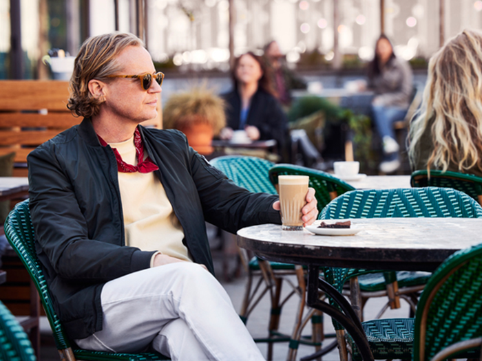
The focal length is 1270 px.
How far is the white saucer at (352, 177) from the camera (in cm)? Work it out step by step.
Endpoints: (335, 176), (366, 176)
Real size ≈ 14.1 cm
Size in pixels = 366 − 335 = 31 px
Depth = focal length × real size ÷ size in pixels = 1270 × 14.1 ÷ 31 = 577.6 cm
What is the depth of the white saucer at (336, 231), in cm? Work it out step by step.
Endpoints: (305, 228), (361, 227)
Real size ≈ 12.9 cm
Size in pixels = √((361 − 305)² + (228 − 227)²) = 56 px
Depth = focal length × real size ÷ size in pixels = 1270 × 12.9 ÷ 56 = 292.6 cm
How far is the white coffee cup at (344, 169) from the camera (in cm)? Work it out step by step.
Endpoints: (333, 168), (359, 168)
Real size ≈ 11.8 cm
Size in pixels = 359 − 333 = 26 px
Depth = focal length × real size ÷ size in pixels = 1270 × 11.8 ÷ 26 = 576.4 cm
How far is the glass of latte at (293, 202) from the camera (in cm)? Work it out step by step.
Endpoints: (293, 175), (293, 230)
Real size ≈ 13.7 cm
Size in pixels = 230 − 175 = 55 px
Depth = focal length × real size ÷ size in pixels = 1270 × 13.7 ÷ 55 = 316.3 cm
